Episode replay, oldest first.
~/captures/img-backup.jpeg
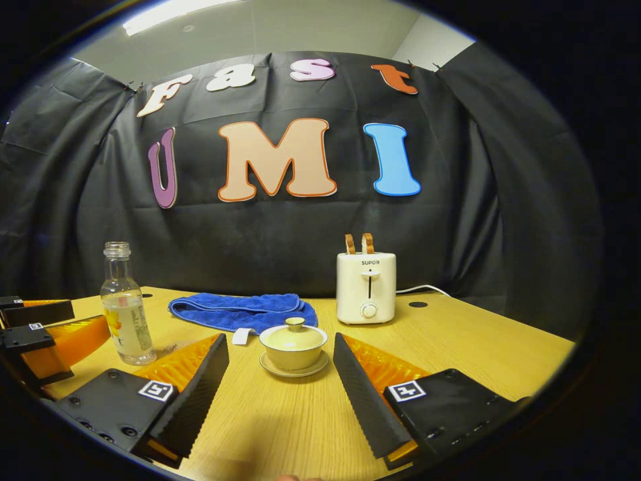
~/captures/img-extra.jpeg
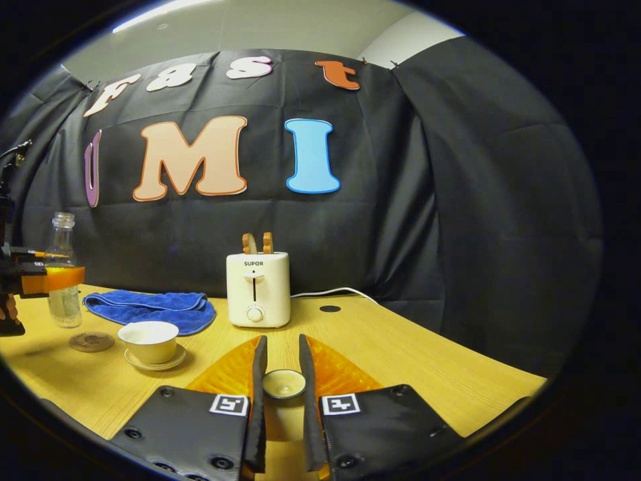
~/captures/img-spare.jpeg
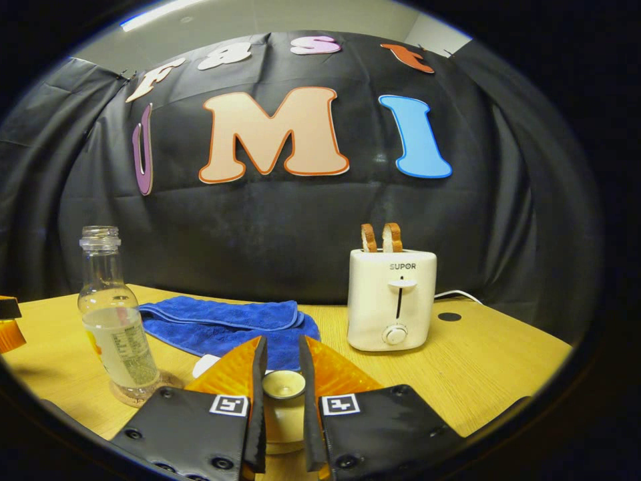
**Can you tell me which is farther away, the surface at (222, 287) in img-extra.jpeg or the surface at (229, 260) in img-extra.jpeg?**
surface at (222, 287) in img-extra.jpeg

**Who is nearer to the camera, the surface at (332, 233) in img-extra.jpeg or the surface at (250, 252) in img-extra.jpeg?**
surface at (250, 252) in img-extra.jpeg

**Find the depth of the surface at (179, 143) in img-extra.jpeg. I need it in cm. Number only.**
52.8

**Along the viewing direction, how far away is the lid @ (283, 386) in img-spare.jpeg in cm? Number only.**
9.5

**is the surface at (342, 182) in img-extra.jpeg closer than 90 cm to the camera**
Yes

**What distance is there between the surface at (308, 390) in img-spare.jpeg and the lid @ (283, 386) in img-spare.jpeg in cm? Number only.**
3.6

